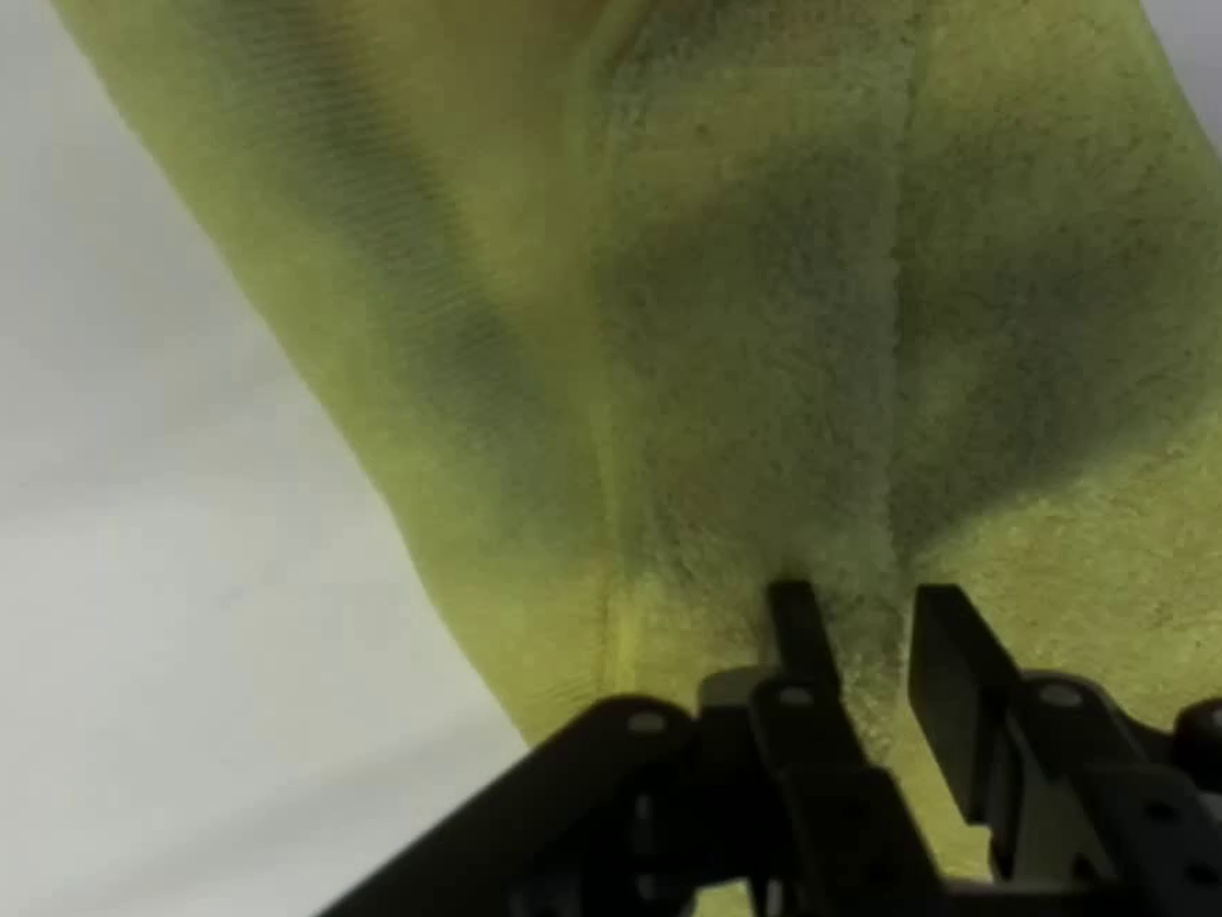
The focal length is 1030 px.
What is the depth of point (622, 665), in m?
0.184
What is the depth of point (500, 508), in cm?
17.7
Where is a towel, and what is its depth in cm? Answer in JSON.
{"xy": [764, 289], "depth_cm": 16.1}
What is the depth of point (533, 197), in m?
0.159
